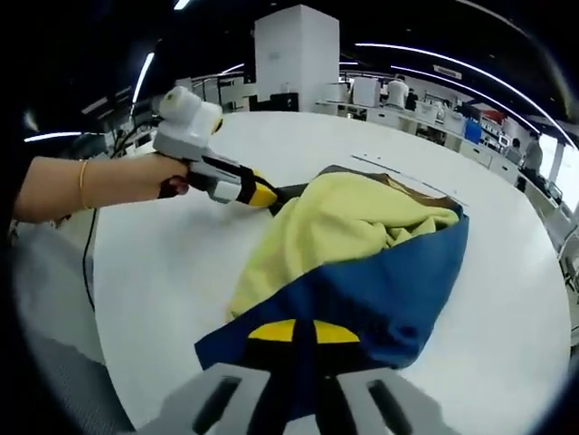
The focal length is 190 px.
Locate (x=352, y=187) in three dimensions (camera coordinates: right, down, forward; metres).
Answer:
(0.067, -0.058, 0.234)

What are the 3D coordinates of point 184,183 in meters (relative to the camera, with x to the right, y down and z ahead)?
(-0.135, -0.057, 0.187)

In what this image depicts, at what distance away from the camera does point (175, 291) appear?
15.6 cm

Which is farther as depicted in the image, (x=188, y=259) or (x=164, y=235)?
(x=164, y=235)

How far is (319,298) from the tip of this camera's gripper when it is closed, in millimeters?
14

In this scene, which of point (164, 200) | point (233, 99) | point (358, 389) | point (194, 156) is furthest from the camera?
point (233, 99)

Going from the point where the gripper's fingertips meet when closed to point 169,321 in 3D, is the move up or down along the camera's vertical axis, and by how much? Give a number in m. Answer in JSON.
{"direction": "down", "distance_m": 0.026}

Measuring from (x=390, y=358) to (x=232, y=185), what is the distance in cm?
21.3

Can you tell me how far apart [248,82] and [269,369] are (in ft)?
12.316

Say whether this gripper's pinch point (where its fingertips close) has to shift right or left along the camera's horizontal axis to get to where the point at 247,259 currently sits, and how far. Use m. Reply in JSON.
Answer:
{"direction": "left", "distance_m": 0.065}

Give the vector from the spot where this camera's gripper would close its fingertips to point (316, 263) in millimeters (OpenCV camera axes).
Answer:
(0, -33, 8)

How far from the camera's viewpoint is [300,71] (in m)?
1.921

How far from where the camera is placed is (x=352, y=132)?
0.619m

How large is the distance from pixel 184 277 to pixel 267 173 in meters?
0.241

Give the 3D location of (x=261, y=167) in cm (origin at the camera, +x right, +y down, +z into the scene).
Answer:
(-8.0, -13.4, 36.8)

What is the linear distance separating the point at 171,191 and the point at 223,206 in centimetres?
8.8

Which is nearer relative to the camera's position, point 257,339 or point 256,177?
point 257,339

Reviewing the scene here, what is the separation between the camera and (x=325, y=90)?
2038 mm

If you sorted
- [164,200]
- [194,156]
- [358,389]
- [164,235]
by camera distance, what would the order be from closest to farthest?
[358,389]
[194,156]
[164,235]
[164,200]

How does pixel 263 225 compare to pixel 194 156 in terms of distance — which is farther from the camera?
pixel 263 225

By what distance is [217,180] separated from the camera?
0.603 feet

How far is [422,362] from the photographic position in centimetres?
10.1

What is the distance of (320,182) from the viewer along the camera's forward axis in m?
0.239

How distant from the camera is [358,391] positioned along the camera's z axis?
0.047m

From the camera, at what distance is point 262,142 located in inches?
20.08

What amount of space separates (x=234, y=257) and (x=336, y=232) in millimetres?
108

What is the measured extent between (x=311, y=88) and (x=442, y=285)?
295.5 cm
